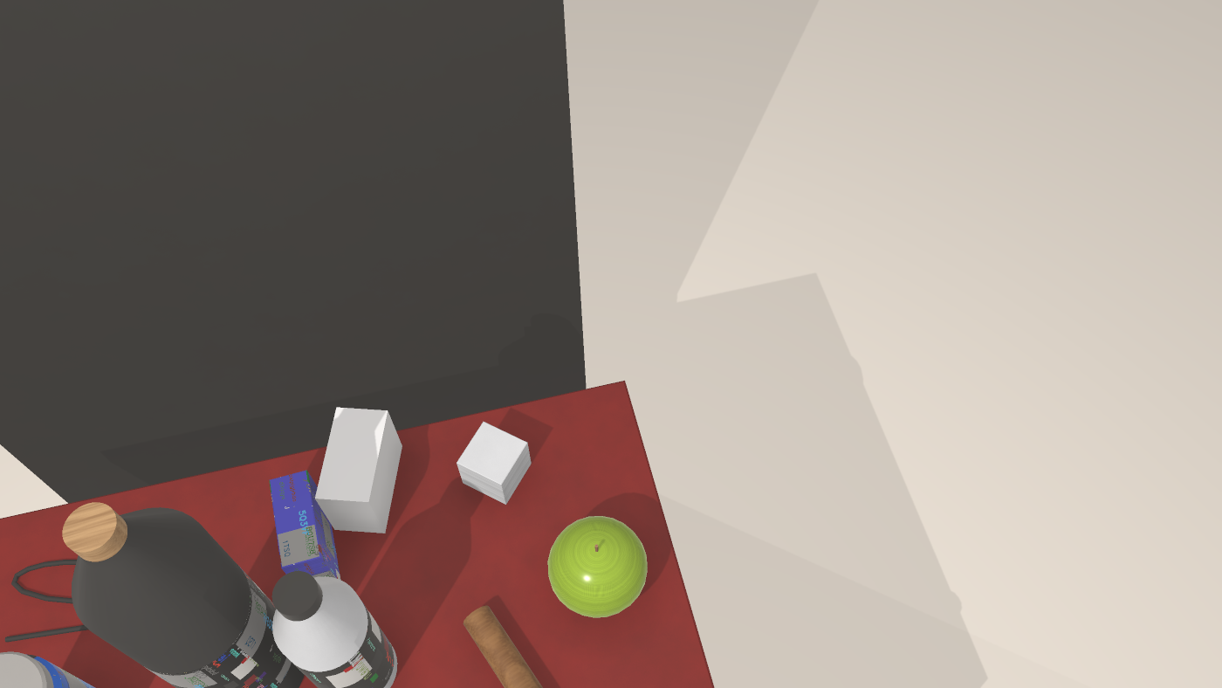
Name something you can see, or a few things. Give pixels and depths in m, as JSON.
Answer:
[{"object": "box", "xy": [302, 527], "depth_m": 0.850}, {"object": "bottle", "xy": [173, 600], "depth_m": 0.644}]

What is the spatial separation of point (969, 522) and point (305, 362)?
110.6cm

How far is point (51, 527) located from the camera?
931mm

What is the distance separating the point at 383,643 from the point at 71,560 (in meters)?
0.31

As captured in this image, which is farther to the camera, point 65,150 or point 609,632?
point 65,150

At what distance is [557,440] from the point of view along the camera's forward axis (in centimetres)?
97.1

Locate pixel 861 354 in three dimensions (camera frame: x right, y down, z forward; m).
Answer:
(0.456, 0.018, 1.931)

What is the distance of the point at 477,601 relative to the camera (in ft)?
2.93

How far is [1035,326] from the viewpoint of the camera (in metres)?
1.96

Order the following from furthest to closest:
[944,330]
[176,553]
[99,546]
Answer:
[944,330], [176,553], [99,546]

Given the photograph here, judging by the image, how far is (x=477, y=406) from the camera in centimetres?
152.3

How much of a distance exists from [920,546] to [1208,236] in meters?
0.91

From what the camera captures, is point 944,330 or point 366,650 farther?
point 944,330

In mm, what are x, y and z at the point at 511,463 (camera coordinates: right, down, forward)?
(-86, 102, 910)

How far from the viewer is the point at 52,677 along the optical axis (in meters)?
0.76

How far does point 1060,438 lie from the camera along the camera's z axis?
184.0 cm

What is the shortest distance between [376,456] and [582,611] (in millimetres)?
215

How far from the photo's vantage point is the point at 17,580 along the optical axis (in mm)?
904
